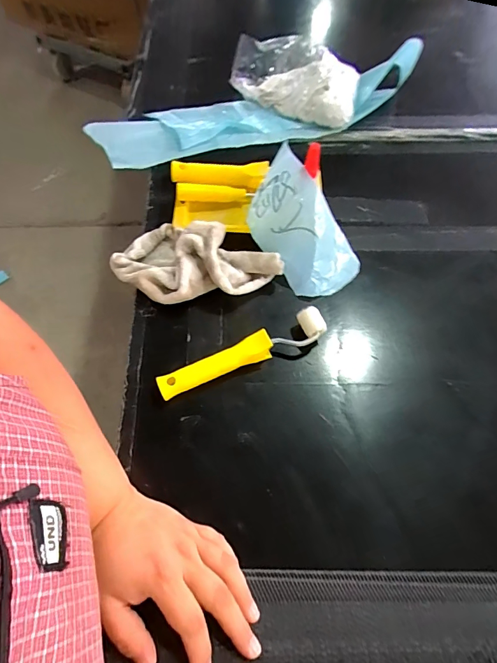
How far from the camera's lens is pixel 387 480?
1.318 feet

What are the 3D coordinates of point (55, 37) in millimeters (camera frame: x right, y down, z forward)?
(-838, -1271, 1691)

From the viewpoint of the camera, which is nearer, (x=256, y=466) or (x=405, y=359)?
(x=256, y=466)

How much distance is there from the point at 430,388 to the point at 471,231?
260mm

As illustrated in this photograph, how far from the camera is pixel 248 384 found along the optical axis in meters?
0.44

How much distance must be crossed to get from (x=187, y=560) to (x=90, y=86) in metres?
2.12

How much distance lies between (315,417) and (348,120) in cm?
48.0

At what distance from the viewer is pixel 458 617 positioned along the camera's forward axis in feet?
1.08

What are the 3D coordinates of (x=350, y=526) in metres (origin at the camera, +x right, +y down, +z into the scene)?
(0.099, 0.191, 0.381)

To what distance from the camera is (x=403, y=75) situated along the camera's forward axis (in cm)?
65.6

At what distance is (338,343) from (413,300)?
0.413 ft

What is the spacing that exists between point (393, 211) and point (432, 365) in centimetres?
24.1

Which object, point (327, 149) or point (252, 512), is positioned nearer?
point (252, 512)

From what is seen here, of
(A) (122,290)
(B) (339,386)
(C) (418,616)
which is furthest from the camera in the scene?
(A) (122,290)

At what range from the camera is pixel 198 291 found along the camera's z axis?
0.47 m

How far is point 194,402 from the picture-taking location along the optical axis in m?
0.43

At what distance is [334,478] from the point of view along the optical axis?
40.2 cm

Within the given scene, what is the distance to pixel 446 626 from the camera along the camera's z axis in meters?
0.32

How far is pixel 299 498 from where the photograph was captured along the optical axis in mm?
393

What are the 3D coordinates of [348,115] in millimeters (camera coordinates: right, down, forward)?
(159, -343, 619)

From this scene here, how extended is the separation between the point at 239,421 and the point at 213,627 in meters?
0.18

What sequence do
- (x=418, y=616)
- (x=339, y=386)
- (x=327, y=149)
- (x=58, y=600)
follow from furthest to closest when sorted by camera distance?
(x=327, y=149), (x=339, y=386), (x=418, y=616), (x=58, y=600)

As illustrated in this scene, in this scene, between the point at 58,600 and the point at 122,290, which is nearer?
the point at 58,600
